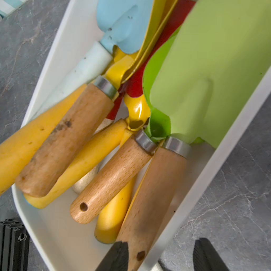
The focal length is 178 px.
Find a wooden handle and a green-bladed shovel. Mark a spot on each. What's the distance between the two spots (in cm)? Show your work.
Wooden handle: at (152, 192), depth ≈ 11.7 cm
Green-bladed shovel: at (212, 68), depth ≈ 11.7 cm
Gap across the image ≈ 8.6 cm
Depth gap = 11.7 - 11.7 = 0.0 cm
Distance = sqrt(gap across the image^2 + depth gap^2) = sqrt(8.6^2 + 0.0^2) = 8.6 cm
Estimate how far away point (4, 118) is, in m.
0.32
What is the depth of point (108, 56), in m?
0.14
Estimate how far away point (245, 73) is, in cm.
11.5
